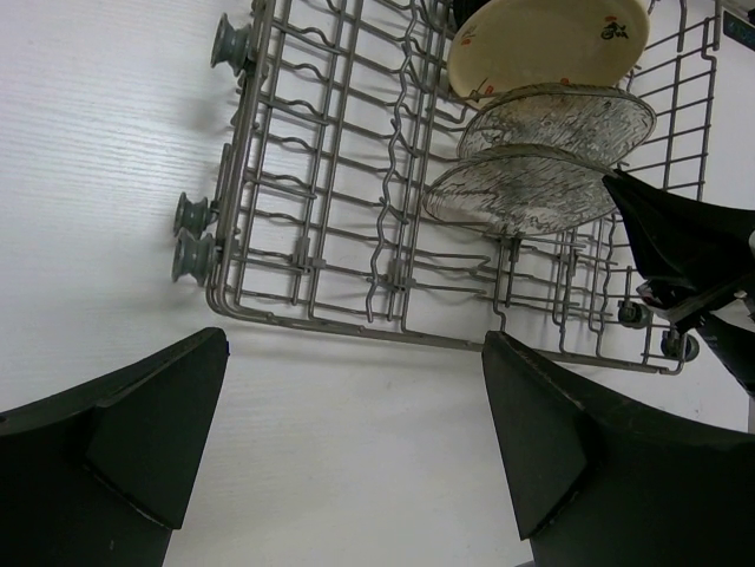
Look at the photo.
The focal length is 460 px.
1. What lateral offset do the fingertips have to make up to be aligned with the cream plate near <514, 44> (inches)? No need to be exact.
Just about 5 inches to the right.
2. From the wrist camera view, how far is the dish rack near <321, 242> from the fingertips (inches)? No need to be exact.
My estimate: 9 inches.
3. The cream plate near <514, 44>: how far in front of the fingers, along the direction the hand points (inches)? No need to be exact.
Approx. 12 inches.
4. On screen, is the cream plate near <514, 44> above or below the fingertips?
In the image, the cream plate near <514, 44> is above the fingertips.
